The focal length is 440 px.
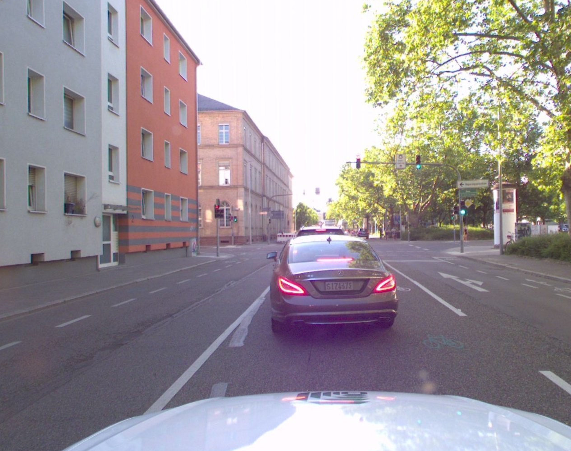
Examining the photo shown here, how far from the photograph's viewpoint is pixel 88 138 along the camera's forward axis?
52.6ft

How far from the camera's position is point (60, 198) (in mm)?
14458

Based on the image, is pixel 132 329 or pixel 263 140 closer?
pixel 132 329

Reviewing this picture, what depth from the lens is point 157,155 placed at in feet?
72.9

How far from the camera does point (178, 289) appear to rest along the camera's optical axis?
12325 mm

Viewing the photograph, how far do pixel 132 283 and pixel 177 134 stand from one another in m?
12.9

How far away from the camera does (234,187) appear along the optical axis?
45293mm

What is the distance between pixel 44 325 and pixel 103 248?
30.5ft

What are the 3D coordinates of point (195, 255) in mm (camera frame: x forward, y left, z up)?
(27231, 5368, -1793)

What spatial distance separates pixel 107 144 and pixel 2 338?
11.7 metres

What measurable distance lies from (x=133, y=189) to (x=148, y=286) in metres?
7.60

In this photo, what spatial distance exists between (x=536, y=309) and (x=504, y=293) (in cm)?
211

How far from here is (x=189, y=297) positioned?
10.7 meters

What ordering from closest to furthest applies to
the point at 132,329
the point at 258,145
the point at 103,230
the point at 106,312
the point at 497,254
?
the point at 132,329
the point at 106,312
the point at 103,230
the point at 497,254
the point at 258,145

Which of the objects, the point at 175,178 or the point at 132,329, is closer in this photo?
the point at 132,329

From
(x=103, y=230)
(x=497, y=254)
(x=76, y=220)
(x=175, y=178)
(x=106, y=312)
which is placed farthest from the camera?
(x=175, y=178)

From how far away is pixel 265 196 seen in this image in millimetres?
57459

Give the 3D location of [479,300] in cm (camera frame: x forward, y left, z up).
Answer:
(887, -410, -155)

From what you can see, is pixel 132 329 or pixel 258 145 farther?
pixel 258 145

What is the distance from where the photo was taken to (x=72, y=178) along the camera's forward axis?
15.7 metres

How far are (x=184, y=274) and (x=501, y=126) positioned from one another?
1551 cm

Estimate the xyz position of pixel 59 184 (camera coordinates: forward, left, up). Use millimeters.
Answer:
(14432, 6998, 1291)

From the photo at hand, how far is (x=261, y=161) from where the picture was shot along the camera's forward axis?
55946 millimetres
